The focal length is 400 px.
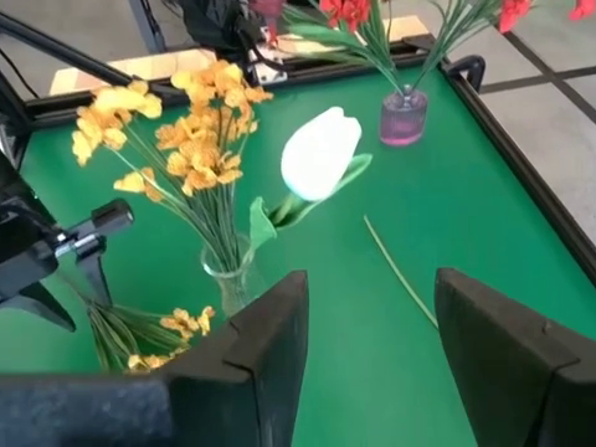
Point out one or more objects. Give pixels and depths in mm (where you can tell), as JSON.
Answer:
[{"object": "clear vase", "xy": [231, 279]}, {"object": "thin loose stem", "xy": [407, 287], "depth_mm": 468}, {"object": "small pink vase", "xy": [404, 118], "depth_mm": 566}, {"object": "white bloom", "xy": [319, 153], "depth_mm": 191}]

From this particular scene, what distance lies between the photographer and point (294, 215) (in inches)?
9.65

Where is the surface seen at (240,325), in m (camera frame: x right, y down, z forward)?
(-0.010, 0.018, 0.074)

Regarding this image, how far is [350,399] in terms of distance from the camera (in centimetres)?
40.0

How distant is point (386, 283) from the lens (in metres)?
0.475

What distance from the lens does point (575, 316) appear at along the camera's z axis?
42.8cm

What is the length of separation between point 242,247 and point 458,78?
1.780ft

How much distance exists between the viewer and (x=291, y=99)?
706 mm

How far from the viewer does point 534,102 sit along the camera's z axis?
74.06 inches

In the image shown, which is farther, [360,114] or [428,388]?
[360,114]

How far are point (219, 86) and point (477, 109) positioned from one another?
491mm

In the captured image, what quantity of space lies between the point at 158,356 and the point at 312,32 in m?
0.403

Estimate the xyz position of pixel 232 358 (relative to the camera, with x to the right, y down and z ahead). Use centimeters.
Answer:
(-1.0, 2.1, 6.3)

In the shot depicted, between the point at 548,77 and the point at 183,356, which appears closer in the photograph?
the point at 183,356

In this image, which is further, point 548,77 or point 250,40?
point 548,77

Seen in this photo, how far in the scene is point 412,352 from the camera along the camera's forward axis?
422 mm

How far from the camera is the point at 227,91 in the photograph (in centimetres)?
29.8

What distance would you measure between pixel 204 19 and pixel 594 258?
0.613 m
